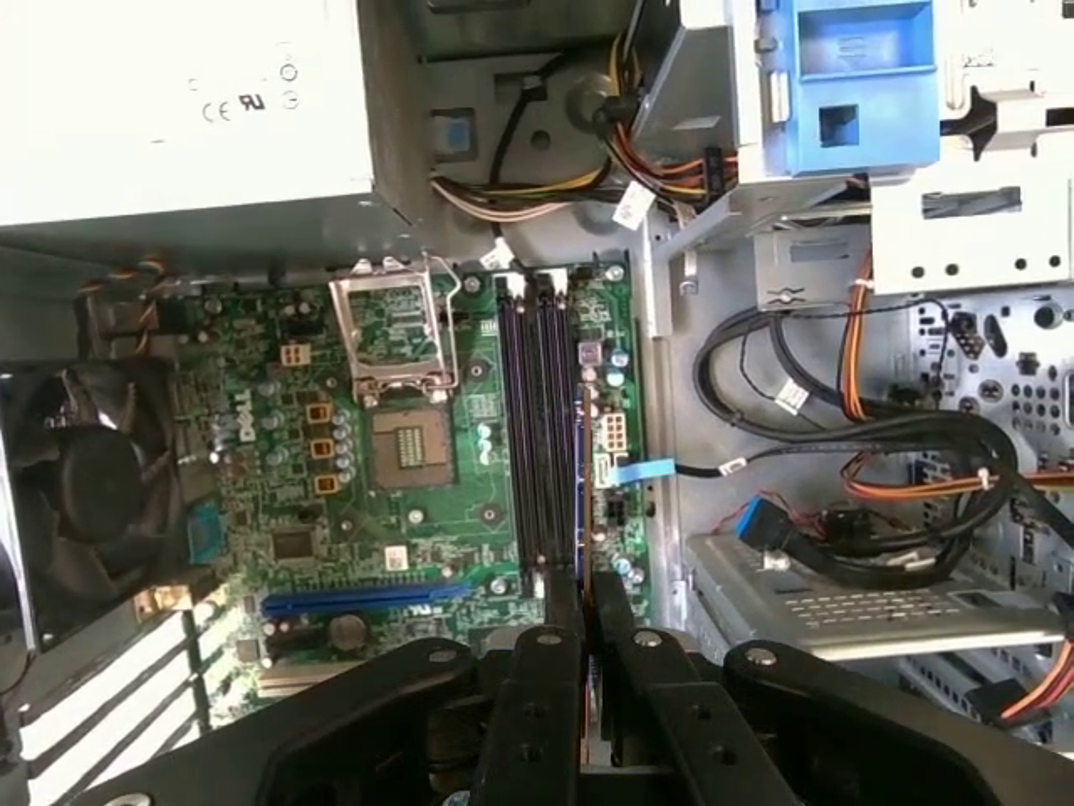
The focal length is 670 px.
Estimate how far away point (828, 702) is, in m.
0.10
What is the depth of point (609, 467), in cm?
33.9
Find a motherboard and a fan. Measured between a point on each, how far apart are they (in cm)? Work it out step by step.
Motherboard: at (363, 528), depth ≈ 34.8 cm
Fan: at (88, 427), depth ≈ 23.9 cm
Gap in the image plane ≈ 9.1 cm
Depth gap = 34.8 − 23.9 = 10.9 cm
Total distance = √(gap in the image plane² + depth gap²) = √(9.1² + 10.9²) = 14.2 cm
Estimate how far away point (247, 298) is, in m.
0.34
